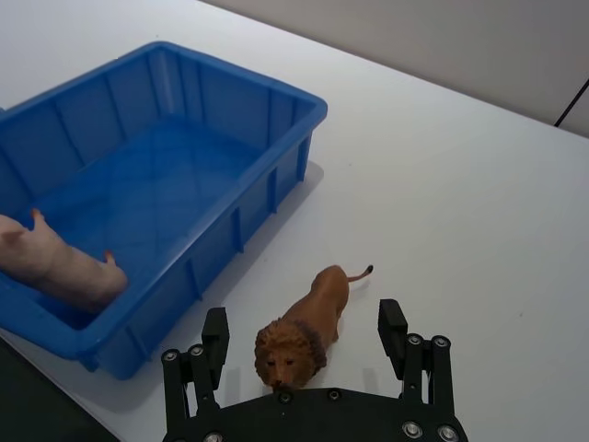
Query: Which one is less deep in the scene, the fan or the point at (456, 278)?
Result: I'd need a view that shows the fan, and this one doesn't.
Query: Point to the lion, then give the depth in inches.
Result: (303, 322), 7 inches
